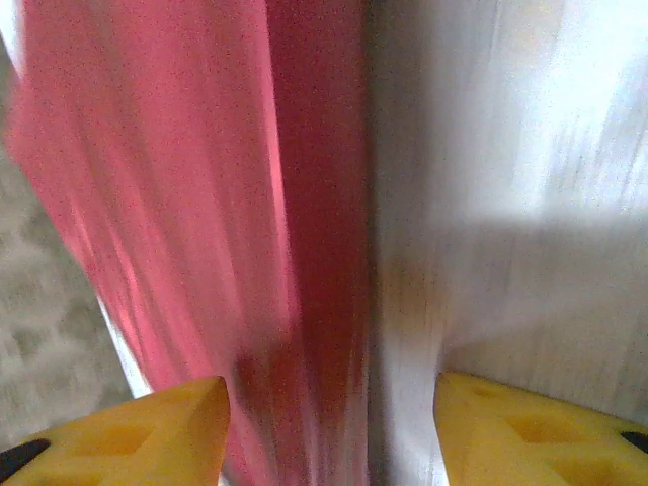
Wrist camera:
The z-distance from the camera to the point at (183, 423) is 3 inches.
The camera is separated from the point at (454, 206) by 3 inches.
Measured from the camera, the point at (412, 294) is 4 inches away.
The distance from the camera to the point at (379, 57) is 3 inches.
